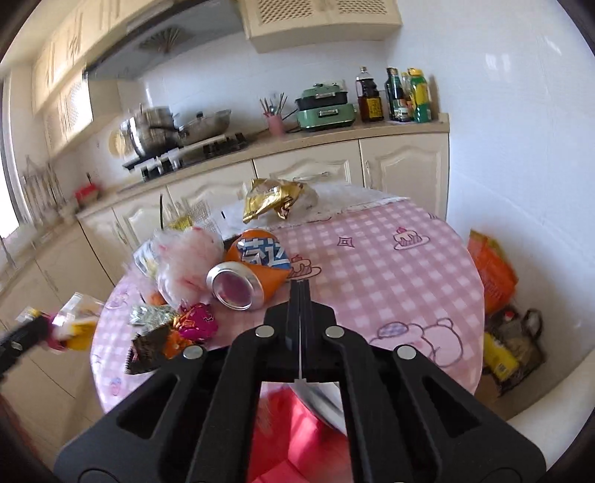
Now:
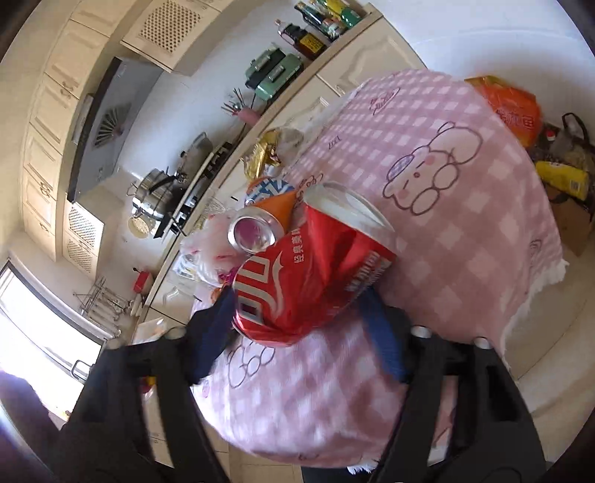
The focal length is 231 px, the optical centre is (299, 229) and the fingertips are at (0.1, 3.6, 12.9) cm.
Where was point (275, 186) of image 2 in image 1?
[274, 252]
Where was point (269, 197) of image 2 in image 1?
[264, 260]
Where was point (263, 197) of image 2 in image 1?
[258, 256]
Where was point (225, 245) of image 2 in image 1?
[199, 275]
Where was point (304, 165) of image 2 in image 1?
[305, 238]
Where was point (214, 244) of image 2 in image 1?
[187, 263]
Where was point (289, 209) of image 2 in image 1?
[276, 285]
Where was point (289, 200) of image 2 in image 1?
[280, 277]
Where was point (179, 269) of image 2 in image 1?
[138, 255]
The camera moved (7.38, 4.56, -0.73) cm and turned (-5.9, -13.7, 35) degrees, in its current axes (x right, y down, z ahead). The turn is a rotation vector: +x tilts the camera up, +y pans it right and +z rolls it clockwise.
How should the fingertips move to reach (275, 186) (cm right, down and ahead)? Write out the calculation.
Match in image 1: (274, 252)
Lens distortion: small
With the camera's turn undone = (274, 252) rotated by (5.9, 13.7, -35) degrees = (337, 223)
Parallax in x = 337 - 275 = 62 px
Pixels from centre = 337 - 299 = 38 px
Depth = (focal length * move right - pixels from centre * move ahead) / parallax = (231 * 7.38 - 38 * (-0.73)) / 62 = (1704.78 - (-27.74)) / 62 = 1732.52 / 62 = 27.9 cm
Right of the camera = (x - centre x) * depth / focal length = (275 - 299) * 27.9 / 231 = -2.9 cm
Down from the camera = (y - centre y) * depth / focal length = (186 - 229) * 27.9 / 231 = -5.2 cm
From the fingertips = (right, down, depth) - fingertips = (-2.9, -5.2, 27.9) - (0.1, 3.6, 12.9) = (-3.0, -8.8, 15.0) cm
Would closing now pinch that exact spot? no
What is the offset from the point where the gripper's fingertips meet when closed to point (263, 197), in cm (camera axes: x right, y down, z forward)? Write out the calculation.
Match in image 1: (258, 256)
Lens distortion: small
With the camera's turn undone = (258, 256) rotated by (5.9, 13.7, -35) degrees = (326, 235)
Parallax in x = 326 - 263 = 63 px
Pixels from centre = 326 - 299 = 27 px
Depth = (focal length * move right - pixels from centre * move ahead) / parallax = (231 * 7.38 - 27 * (-0.73)) / 63 = (1704.78 - (-19.71)) / 63 = 1724.49 / 63 = 27.4 cm
Right of the camera = (x - centre x) * depth / focal length = (263 - 299) * 27.4 / 231 = -4.3 cm
Down from the camera = (y - centre y) * depth / focal length = (197 - 229) * 27.4 / 231 = -3.8 cm
From the fingertips = (right, down, depth) - fingertips = (-4.3, -3.8, 27.4) - (0.1, 3.6, 12.9) = (-4.4, -7.4, 14.5) cm
Would closing now pinch that exact spot? no
